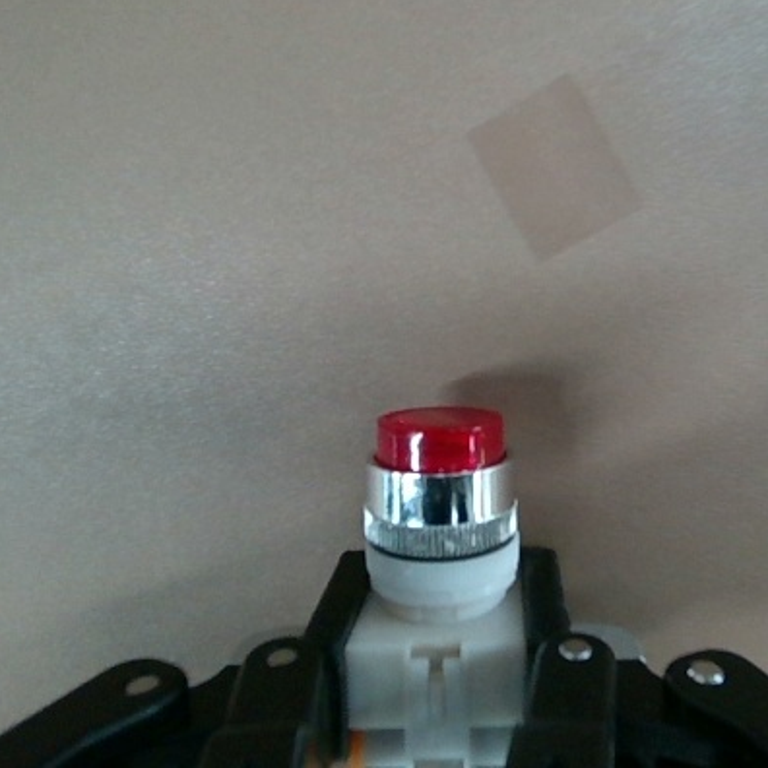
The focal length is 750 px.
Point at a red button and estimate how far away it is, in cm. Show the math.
Position in the image: (433, 439)
Edges: (379, 439), (503, 439)
Span in the image = 503 - 379 = 124 px
True span ≈ 2.1 cm
Distance from the camera = focal length · true span / span in the image = 750 · 2.1 / 124 = 12.7 cm
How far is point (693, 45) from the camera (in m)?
0.14
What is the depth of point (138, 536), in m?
0.16
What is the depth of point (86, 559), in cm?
16.2
